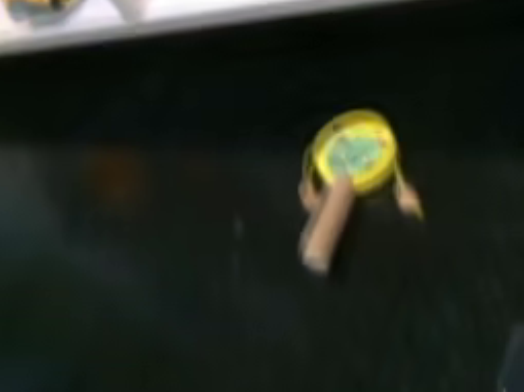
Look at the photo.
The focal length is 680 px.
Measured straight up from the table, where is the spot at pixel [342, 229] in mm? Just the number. 0
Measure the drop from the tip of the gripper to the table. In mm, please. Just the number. 236
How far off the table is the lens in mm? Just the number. 313
